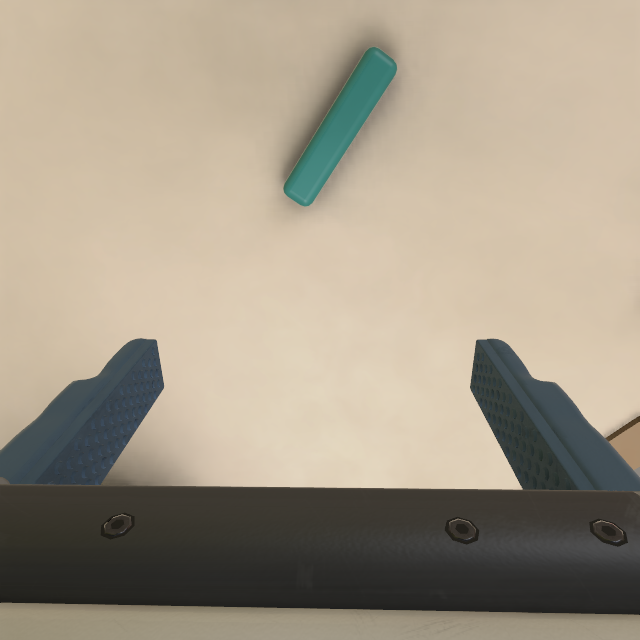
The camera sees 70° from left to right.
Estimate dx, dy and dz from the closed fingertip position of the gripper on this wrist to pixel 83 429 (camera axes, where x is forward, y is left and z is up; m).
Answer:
(-0.049, 0.057, -0.012)

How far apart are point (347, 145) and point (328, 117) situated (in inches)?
0.77

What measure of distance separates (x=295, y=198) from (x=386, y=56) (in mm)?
96

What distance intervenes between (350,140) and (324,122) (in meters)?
0.019

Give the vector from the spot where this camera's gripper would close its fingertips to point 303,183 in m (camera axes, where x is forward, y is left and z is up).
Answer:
(0.125, 0.009, 0.101)

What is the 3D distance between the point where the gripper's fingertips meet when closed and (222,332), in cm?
20.4

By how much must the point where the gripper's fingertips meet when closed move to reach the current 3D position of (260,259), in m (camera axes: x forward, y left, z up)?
(0.167, 0.041, 0.059)

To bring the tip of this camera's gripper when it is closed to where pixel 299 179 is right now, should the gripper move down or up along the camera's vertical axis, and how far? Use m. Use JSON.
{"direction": "up", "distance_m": 0.103}

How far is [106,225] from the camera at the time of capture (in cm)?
32.3

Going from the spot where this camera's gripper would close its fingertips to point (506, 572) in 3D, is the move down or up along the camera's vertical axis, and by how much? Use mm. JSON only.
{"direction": "down", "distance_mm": 17}

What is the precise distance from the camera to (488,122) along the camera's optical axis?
29.2 cm

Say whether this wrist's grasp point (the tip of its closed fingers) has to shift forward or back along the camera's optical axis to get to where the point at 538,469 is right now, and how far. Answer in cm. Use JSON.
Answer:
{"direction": "back", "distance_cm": 5.4}

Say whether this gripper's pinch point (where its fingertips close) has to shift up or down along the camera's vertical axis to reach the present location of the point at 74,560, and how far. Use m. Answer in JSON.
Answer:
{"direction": "down", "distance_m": 0.017}

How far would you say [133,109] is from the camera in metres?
0.294

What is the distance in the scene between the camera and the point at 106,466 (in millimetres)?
124

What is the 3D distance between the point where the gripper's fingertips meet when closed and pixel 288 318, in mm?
186

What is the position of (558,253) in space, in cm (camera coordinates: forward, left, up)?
(32.3, -16.8, 4.7)

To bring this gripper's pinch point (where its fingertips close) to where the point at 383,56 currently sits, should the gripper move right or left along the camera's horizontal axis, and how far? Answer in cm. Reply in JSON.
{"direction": "right", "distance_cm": 3.8}

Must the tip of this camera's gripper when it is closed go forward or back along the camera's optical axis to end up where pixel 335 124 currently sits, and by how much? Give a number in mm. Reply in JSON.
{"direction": "forward", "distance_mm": 111}

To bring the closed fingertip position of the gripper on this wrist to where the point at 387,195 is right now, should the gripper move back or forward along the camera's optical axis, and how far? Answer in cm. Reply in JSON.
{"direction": "forward", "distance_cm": 14.7}
